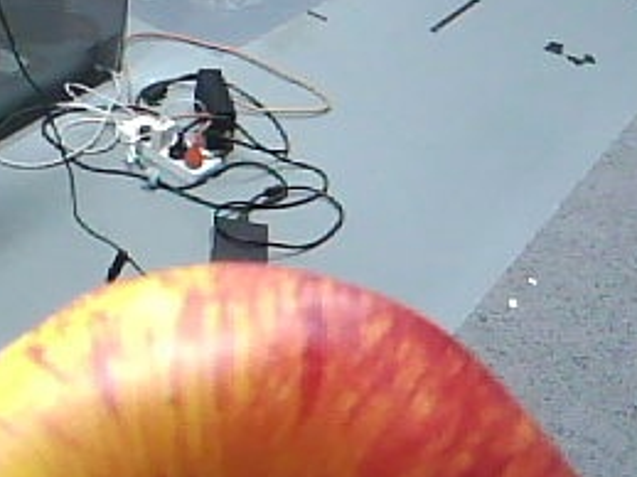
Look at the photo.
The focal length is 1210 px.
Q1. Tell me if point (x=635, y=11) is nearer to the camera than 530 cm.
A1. Yes.

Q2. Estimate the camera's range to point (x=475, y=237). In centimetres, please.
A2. 237.4 cm or so.

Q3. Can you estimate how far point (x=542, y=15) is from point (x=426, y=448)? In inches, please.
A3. The distance is about 127.4 in.

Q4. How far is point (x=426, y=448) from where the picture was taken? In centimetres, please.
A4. 9.8 cm, roughly.

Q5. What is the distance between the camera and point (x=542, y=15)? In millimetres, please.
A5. It's roughly 3230 mm from the lens.

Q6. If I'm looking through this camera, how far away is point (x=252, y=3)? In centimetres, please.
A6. Estimated at 300.9 cm.

